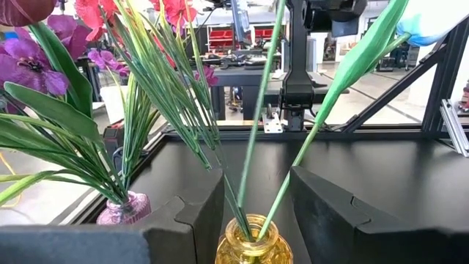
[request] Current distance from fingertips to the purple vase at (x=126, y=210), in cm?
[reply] roughly 22.8 cm
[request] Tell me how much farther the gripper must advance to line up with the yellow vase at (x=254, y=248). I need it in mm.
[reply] The yellow vase at (x=254, y=248): 50 mm.
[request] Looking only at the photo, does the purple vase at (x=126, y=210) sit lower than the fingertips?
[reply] Yes.
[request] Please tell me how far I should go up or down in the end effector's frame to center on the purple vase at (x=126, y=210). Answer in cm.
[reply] Go 12.3 cm down.
